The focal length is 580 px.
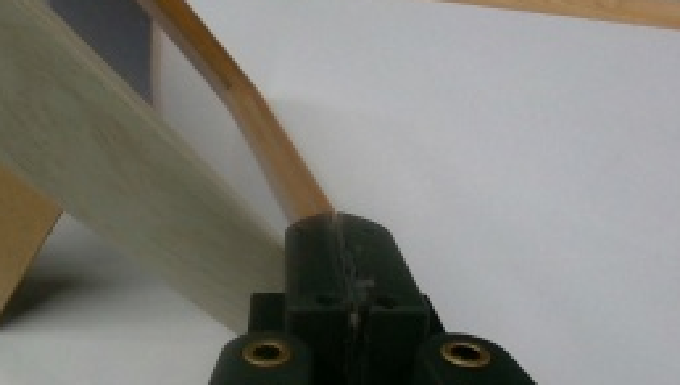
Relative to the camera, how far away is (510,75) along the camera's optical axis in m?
0.345

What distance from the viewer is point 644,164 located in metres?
0.272

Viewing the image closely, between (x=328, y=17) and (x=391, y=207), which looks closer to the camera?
(x=391, y=207)

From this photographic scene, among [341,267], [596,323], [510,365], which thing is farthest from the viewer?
[596,323]

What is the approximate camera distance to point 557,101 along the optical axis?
31.9cm

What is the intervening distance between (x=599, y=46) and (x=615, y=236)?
0.160 meters

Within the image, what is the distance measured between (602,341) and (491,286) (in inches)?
1.67

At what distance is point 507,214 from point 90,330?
0.187m

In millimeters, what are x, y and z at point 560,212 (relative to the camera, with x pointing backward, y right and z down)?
(-255, 93, 9)

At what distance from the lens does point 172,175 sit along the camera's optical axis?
11.8cm

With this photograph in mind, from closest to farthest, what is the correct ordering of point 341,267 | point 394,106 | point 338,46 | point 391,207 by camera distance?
point 341,267, point 391,207, point 394,106, point 338,46

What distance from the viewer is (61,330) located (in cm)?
23.6

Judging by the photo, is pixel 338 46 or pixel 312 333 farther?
pixel 338 46

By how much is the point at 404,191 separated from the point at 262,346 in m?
0.211

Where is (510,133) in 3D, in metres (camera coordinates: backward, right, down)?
(-0.303, 0.084, -0.029)

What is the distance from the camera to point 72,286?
0.845ft

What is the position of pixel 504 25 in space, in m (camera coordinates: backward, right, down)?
(-0.394, 0.105, -0.108)

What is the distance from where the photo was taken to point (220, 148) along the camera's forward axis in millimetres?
322

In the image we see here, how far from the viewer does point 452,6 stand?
1.413 ft

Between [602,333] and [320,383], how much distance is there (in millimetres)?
159

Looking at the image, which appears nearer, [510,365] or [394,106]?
[510,365]

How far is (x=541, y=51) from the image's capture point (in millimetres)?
361

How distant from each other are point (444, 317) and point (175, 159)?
138 millimetres
